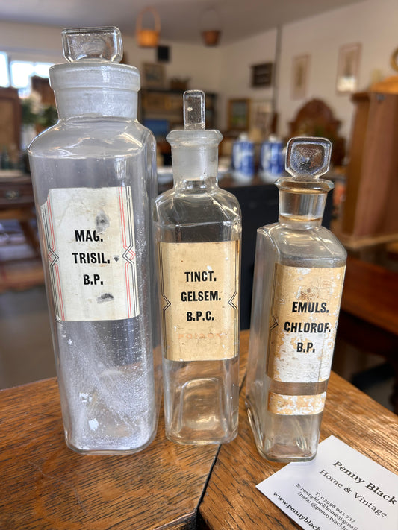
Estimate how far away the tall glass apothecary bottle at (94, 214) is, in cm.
31.8
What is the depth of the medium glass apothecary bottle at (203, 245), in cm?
33.2
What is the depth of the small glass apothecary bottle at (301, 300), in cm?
32.5
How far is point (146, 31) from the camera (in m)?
2.969
